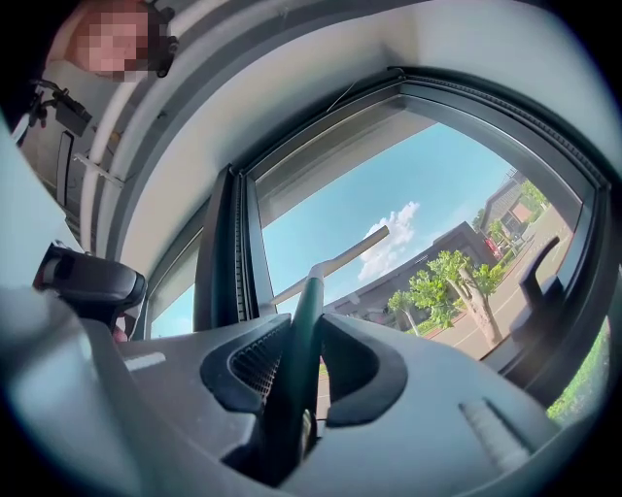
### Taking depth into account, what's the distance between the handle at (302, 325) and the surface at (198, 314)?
About 9.4 inches.

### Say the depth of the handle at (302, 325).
About 3.8 inches.

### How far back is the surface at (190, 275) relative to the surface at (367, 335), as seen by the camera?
About 30.5 inches.

